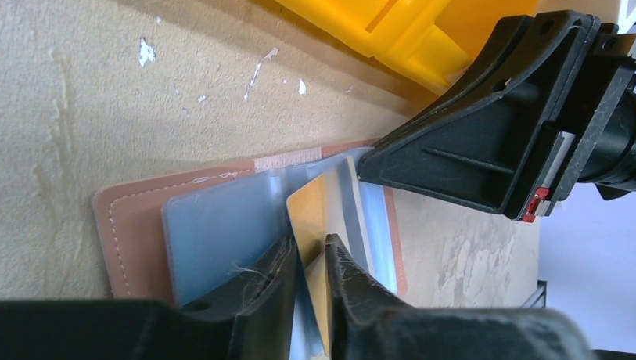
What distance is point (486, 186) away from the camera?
0.588ft

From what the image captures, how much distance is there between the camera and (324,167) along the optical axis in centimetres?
16.8

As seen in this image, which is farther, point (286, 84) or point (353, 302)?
point (286, 84)

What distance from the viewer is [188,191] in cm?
12.2

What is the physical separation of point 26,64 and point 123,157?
3.2 cm

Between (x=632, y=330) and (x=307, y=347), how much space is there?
0.681m

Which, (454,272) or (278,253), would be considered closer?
(278,253)

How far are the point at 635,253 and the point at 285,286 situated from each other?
69.4 centimetres

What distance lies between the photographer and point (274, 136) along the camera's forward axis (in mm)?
152

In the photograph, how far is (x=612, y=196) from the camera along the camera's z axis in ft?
0.763

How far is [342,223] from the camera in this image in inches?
6.75

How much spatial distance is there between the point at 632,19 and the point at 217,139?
19.7 cm

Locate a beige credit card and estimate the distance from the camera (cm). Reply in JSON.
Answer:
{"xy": [312, 210], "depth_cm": 15.5}

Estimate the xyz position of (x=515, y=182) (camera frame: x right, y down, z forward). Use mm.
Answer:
(102, 1, 169)

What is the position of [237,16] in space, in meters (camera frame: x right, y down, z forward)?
(-0.032, -0.065, 0.136)

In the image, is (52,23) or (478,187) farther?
(478,187)

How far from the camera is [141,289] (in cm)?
11.1

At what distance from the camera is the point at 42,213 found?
0.093 metres
